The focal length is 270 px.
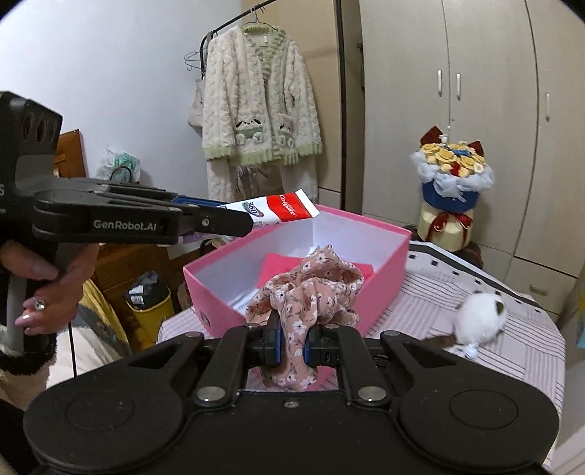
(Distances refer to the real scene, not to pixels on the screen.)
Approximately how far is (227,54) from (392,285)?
1039 millimetres

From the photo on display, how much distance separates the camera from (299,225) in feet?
1.688

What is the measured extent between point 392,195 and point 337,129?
1.415 feet

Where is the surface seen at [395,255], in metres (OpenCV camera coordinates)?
(0.145, 0.002, 0.359)

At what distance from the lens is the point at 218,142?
3.175 ft

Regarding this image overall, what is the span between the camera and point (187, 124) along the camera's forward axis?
1432 mm

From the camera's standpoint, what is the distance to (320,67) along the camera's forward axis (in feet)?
3.607

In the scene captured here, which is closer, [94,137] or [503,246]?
[503,246]

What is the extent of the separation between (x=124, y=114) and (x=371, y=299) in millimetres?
1538

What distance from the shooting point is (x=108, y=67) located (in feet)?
3.153

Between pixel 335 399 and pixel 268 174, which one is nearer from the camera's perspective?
pixel 335 399

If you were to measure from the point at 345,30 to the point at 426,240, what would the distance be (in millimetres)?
1065

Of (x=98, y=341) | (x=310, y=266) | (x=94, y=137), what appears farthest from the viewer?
(x=94, y=137)

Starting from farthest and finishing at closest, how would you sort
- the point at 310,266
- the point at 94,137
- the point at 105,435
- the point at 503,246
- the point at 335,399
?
the point at 94,137 → the point at 503,246 → the point at 310,266 → the point at 335,399 → the point at 105,435

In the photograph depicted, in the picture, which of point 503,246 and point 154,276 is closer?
point 503,246

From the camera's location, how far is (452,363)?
0.064 metres

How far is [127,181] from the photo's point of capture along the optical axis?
1.227 meters

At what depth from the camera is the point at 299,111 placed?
44.34 inches

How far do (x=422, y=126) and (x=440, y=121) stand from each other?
0.256 feet

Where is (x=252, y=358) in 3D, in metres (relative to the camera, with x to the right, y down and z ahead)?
(-0.014, 0.040, 0.097)

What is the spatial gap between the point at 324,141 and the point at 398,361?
1.370 meters

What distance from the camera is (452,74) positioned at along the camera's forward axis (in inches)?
27.36

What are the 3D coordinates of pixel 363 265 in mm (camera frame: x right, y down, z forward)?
(121, 20, 445)
